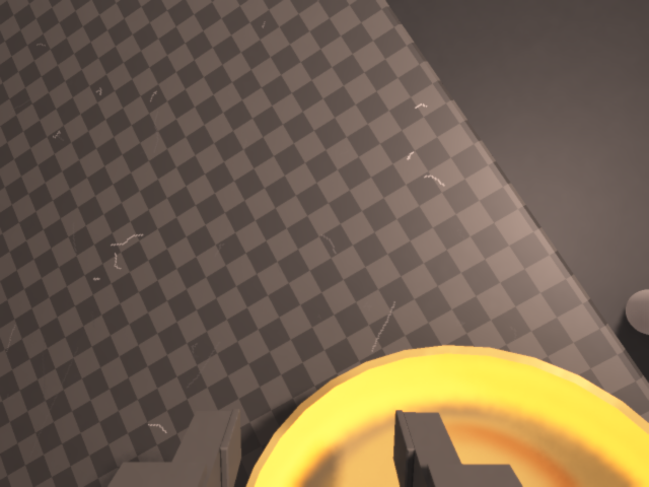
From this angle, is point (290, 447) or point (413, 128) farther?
point (413, 128)

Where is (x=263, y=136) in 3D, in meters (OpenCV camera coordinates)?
(-0.032, -0.056, 0.238)

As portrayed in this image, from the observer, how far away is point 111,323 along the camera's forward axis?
0.24 meters

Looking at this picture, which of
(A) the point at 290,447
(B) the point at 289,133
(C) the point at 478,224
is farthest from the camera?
(B) the point at 289,133

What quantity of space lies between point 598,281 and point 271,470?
3.138 feet

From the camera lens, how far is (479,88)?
1.04 meters

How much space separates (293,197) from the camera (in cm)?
23.0

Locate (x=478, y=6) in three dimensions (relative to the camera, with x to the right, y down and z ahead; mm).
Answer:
(358, -552, 1064)

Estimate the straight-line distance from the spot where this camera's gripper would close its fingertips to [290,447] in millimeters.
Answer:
41

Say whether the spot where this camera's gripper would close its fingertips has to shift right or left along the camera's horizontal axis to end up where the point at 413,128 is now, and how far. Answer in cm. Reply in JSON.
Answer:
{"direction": "right", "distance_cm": 4.6}

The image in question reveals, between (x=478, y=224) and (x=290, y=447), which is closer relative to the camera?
(x=290, y=447)

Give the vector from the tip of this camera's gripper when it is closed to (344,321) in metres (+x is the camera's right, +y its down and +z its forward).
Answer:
(0.012, -0.026, 0.066)

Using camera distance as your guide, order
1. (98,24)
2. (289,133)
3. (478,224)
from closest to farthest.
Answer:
(478,224), (289,133), (98,24)

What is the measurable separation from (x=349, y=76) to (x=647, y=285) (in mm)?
953

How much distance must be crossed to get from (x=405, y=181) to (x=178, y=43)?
0.15m

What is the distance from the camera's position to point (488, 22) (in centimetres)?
105.4

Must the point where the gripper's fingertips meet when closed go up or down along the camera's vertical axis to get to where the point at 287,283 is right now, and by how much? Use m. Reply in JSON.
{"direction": "up", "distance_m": 0.043}

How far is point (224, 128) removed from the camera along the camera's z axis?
24.3cm

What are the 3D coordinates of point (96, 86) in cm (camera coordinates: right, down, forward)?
(-13.1, -9.0, 26.3)

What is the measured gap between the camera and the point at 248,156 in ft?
0.78

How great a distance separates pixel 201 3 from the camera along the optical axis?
0.839 feet

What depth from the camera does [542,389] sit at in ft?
0.57

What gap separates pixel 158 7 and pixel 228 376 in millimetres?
210

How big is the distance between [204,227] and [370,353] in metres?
0.11

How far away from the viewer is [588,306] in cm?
19.7

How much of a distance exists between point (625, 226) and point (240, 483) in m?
0.99
